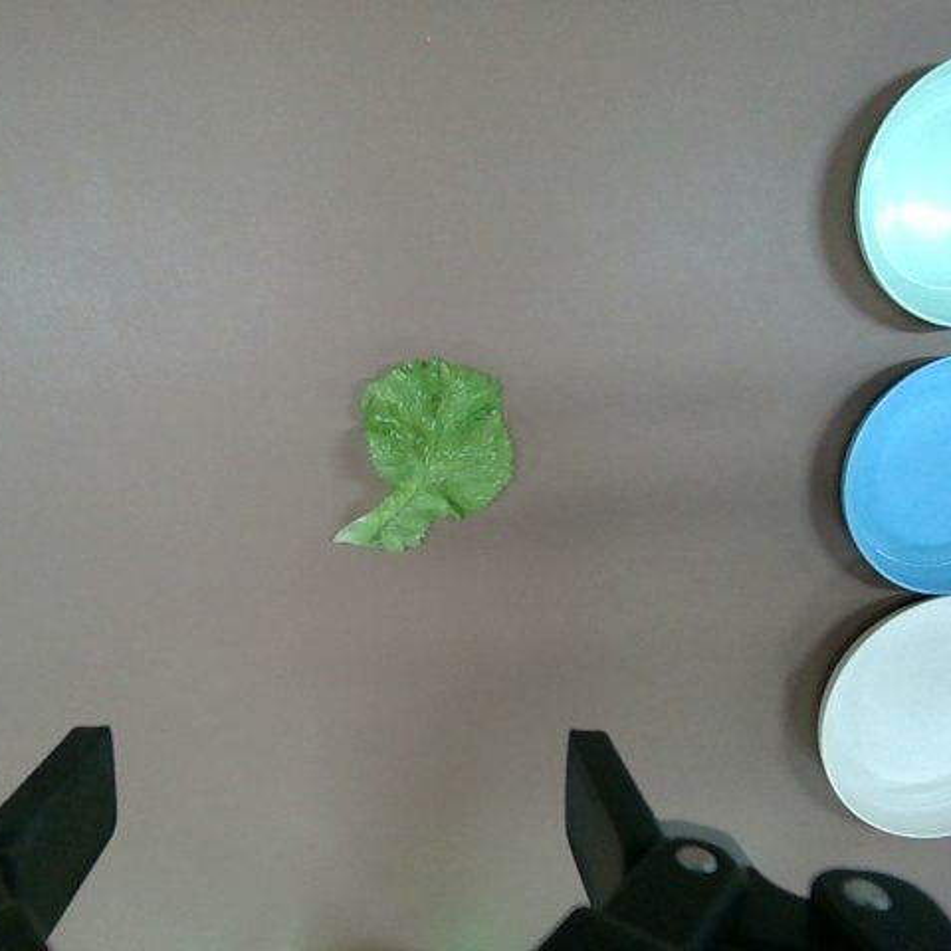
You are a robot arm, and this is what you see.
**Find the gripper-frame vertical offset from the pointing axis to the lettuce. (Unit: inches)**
Up by 2.7 inches

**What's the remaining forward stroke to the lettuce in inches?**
Approximately 17.1 inches

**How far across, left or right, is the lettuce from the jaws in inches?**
Right by 1.7 inches

